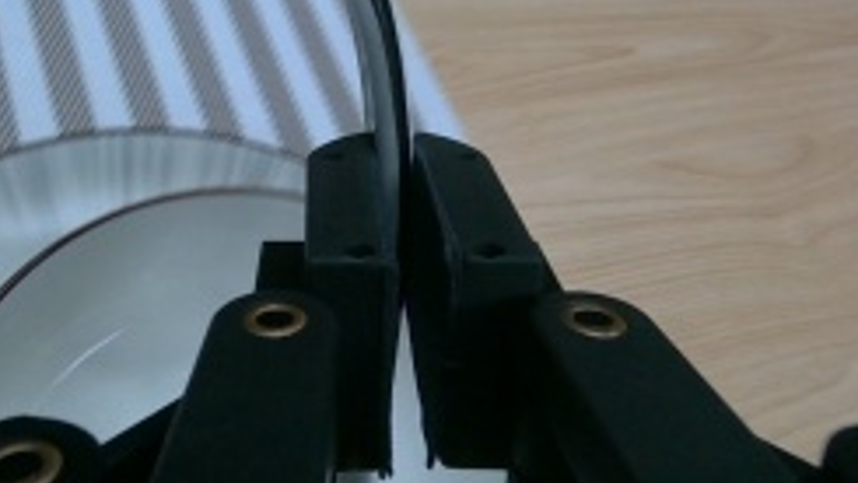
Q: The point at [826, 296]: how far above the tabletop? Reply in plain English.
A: The point at [826, 296] is 0.0 cm above the tabletop.
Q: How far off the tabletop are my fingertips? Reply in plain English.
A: The fingertips are 11.1 cm off the tabletop.
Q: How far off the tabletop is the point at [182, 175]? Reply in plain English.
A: Measured up from the tabletop, the point at [182, 175] is at 2.6 cm.
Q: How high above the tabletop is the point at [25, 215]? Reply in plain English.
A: The point at [25, 215] is 2.3 cm above the tabletop.
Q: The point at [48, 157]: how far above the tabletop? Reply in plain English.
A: Measured up from the tabletop, the point at [48, 157] is at 3.2 cm.
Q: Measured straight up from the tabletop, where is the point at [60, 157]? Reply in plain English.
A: The point at [60, 157] is 3.1 cm above the tabletop.
